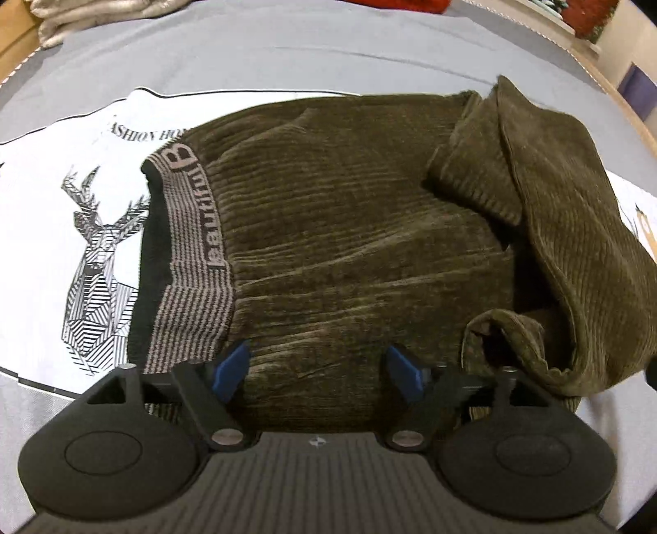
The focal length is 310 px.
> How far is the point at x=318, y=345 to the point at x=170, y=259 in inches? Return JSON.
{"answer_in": 4.2}
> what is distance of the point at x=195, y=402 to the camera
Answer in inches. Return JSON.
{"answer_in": 2.9}
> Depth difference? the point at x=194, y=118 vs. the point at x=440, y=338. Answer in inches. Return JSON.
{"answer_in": 3.7}
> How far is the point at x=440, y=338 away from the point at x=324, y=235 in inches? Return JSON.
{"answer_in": 3.9}
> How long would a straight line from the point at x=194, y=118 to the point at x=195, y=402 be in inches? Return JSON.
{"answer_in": 11.6}
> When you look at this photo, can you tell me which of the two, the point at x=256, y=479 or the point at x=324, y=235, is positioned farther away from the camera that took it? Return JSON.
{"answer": "point at x=324, y=235"}
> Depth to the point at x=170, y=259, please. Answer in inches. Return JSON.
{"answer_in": 7.0}
